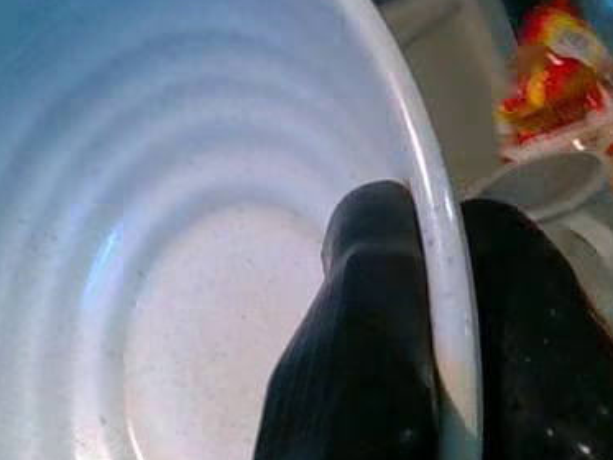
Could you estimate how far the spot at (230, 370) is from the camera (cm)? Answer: 14.1 centimetres
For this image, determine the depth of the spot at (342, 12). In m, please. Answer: 0.078 metres
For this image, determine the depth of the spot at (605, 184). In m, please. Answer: 0.330 metres
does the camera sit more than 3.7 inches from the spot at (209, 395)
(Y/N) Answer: Y
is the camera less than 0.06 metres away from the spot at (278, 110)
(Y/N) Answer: N
